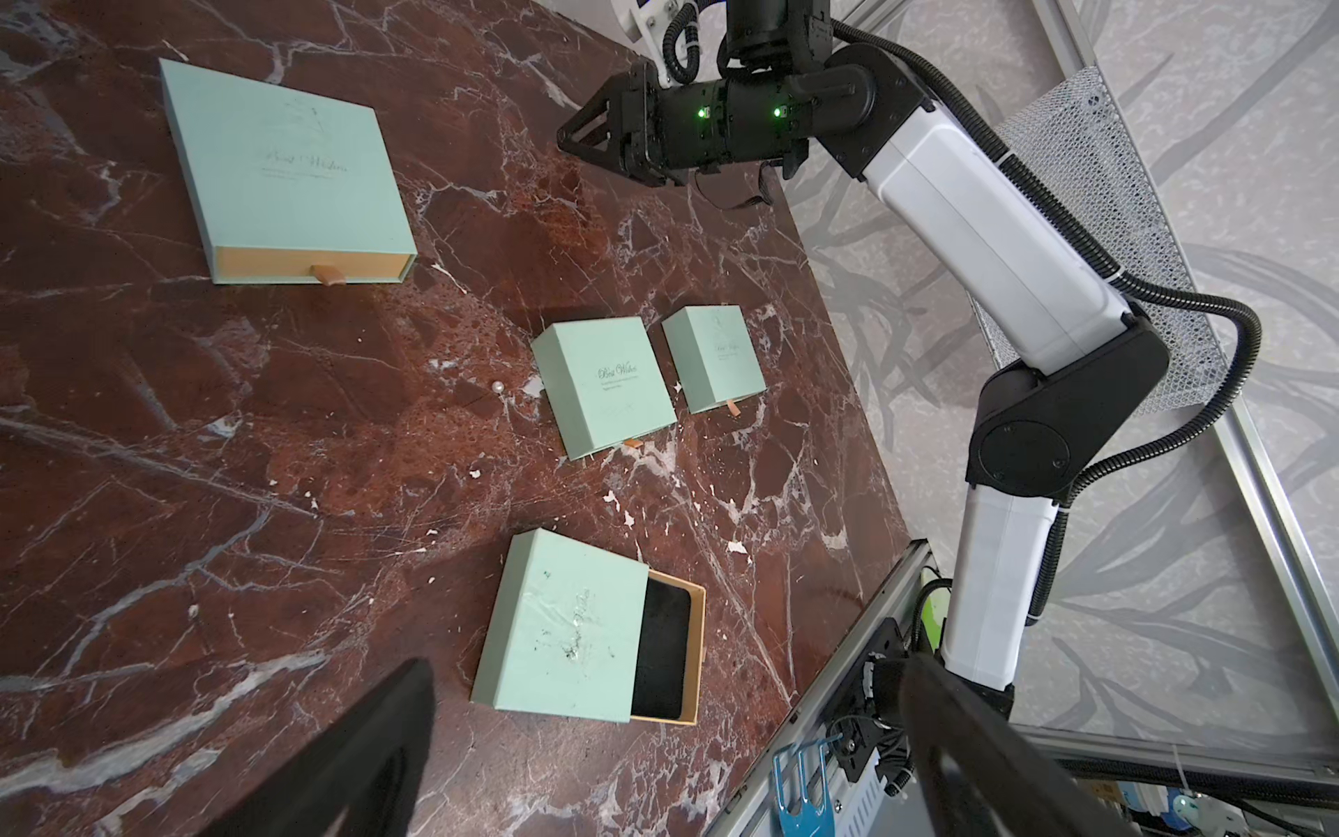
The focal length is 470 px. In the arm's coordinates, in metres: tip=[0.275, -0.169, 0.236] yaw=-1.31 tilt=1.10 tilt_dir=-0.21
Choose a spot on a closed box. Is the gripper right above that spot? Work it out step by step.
Closed box: at (602, 387)
Going straight down, the gripper lands at: (381, 669)
Gap right in the picture ≈ 0.098 m
Gap up in the picture ≈ 0.175 m
Picture right, in the arm's axes = (cos(yaw), sin(yaw)) = (cos(-1.31), sin(-1.31)) = (0.258, -0.966)
Picture up, in the arm's axes = (-sin(yaw), cos(yaw)) = (0.966, 0.258)
Move = gap right * picture right + gap up * picture up = 0.098 * (0.258, -0.966) + 0.175 * (0.966, 0.258) = (0.194, -0.050) m
Target = tip + move = (0.275, -0.169) + (0.194, -0.050) = (0.469, -0.219) m
Distance to move = sqrt(0.194^2 + (-0.050)^2) = 0.200 m
Lined up (within 0.02 m)? 0.200 >= 0.02, so no
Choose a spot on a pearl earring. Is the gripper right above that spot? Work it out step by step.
Pearl earring: at (498, 389)
Going straight down, the gripper lands at: (381, 669)
Gap right in the picture ≈ 0.035 m
Gap up in the picture ≈ 0.166 m
Picture right, in the arm's axes = (cos(yaw), sin(yaw)) = (cos(-1.31), sin(-1.31)) = (0.258, -0.966)
Picture up, in the arm's axes = (-sin(yaw), cos(yaw)) = (0.966, 0.258)
Move = gap right * picture right + gap up * picture up = 0.035 * (0.258, -0.966) + 0.166 * (0.966, 0.258) = (0.169, 0.009) m
Target = tip + move = (0.275, -0.169) + (0.169, 0.009) = (0.444, -0.160) m
Distance to move = sqrt(0.169^2 + 0.009^2) = 0.169 m
Lined up (within 0.02 m)? 0.169 >= 0.02, so no
